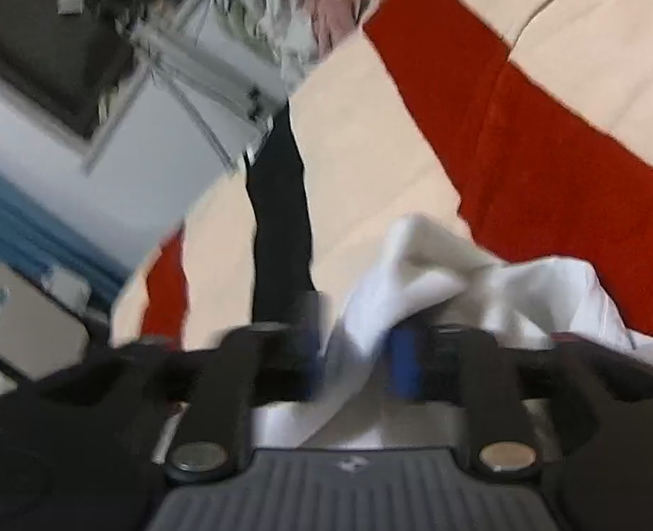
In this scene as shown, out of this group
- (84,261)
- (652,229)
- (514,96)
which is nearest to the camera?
(652,229)

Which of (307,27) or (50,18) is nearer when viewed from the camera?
(307,27)

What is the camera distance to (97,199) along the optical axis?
1873 millimetres

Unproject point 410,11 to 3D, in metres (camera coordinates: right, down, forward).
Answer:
(0.079, -0.238, 0.453)

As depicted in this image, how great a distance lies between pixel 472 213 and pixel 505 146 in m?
0.046

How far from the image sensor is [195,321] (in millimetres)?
522

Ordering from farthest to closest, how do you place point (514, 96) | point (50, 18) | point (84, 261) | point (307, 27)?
point (84, 261), point (50, 18), point (307, 27), point (514, 96)

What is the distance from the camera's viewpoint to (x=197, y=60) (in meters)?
1.334

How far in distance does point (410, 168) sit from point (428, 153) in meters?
0.016

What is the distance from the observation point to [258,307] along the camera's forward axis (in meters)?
0.437

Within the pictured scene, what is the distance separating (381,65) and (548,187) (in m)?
0.263

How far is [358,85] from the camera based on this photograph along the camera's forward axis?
1.536 ft

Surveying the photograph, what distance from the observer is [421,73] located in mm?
395

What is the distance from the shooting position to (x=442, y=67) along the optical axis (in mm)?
375

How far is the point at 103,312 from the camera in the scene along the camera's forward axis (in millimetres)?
1911

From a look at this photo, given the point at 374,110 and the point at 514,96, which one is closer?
the point at 514,96

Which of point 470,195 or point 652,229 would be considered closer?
point 652,229

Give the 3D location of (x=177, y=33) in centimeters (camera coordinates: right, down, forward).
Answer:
(-43.9, -65.2, 137.2)

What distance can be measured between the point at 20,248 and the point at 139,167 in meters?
0.598

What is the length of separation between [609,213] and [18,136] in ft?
6.625

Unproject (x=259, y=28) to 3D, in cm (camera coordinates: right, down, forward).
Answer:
(-18.8, -63.2, 131.3)

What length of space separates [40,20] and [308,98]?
62.60 inches

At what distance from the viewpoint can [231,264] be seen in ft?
1.709
